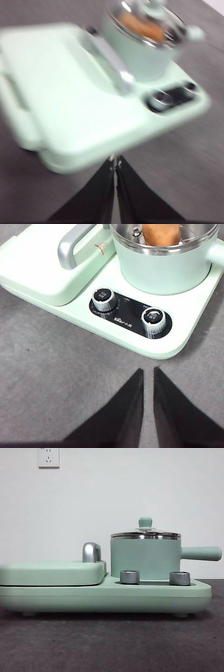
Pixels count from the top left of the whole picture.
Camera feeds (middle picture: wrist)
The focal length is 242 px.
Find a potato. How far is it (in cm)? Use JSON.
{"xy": [160, 228], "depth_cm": 33.7}
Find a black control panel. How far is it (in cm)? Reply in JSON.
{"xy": [132, 314], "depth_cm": 35.6}
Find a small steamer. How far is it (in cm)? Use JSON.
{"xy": [165, 265], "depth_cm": 32.4}
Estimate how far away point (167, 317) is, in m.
0.350
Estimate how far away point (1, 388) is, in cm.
36.8
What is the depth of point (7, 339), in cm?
41.8
